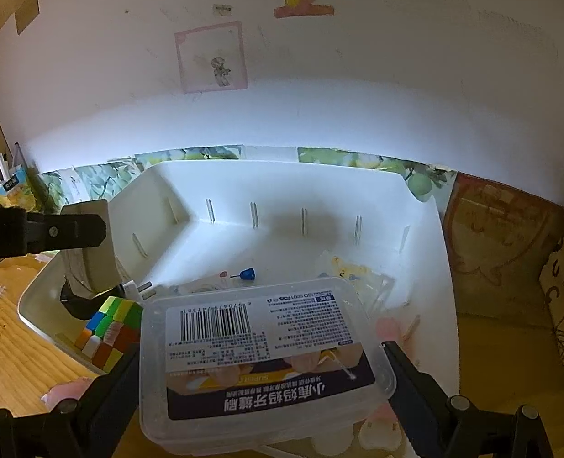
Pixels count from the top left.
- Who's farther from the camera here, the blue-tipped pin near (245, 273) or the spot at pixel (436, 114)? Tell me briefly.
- Probably the blue-tipped pin near (245, 273).
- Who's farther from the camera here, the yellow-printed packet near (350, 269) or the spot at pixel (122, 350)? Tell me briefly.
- Probably the yellow-printed packet near (350, 269).
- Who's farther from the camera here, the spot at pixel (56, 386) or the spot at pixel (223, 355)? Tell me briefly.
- Probably the spot at pixel (56, 386).
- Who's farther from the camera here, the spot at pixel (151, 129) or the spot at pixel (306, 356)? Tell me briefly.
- Probably the spot at pixel (151, 129).
